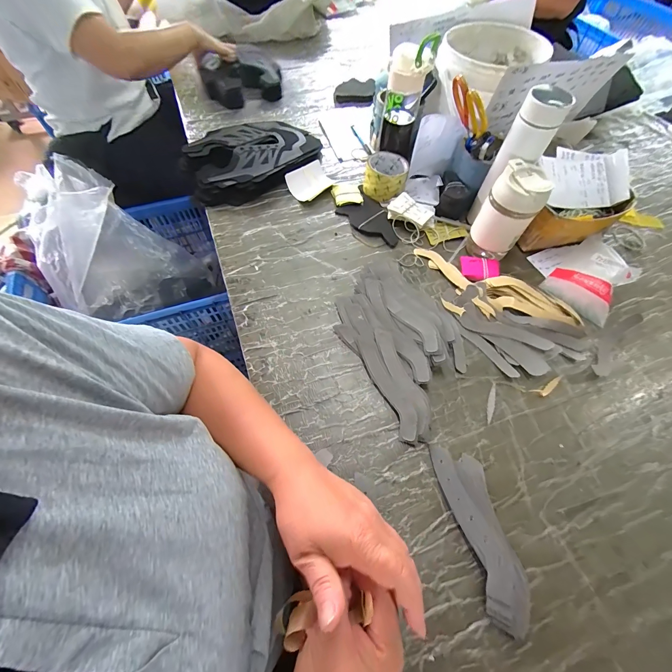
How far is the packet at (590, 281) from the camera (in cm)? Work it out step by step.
Edge pixels: (527, 257), (608, 314)
Actual span ≈ 18.0 cm
Span in pixels = √((608 - 527)² + (314 - 257)²) = 99 px
Focal length ≈ 300 px
Depth = focal length × actual span / span in pixels = 300 × 18.0 / 99 = 54.5 cm
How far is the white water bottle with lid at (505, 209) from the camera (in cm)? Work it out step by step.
Edge pixels: (538, 165), (475, 255)
Actual span ≈ 19.2 cm
Span in pixels = √((538 - 475)² + (255 - 165)²) = 110 px
Depth = focal length × actual span / span in pixels = 300 × 19.2 / 110 = 52.4 cm
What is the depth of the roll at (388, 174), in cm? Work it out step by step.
Edge pixels: (385, 151), (385, 202)
Actual span ≈ 11.1 cm
Span in pixels = 202 - 151 = 51 px
Depth = focal length × actual span / span in pixels = 300 × 11.1 / 51 = 65.3 cm
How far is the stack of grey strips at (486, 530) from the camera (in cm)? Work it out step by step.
Edge pixels: (446, 449), (518, 639)
Actual span ≈ 24.4 cm
Span in pixels = √((518 - 446)² + (639 - 449)²) = 203 px
Depth = focal length × actual span / span in pixels = 300 × 24.4 / 203 = 36.1 cm
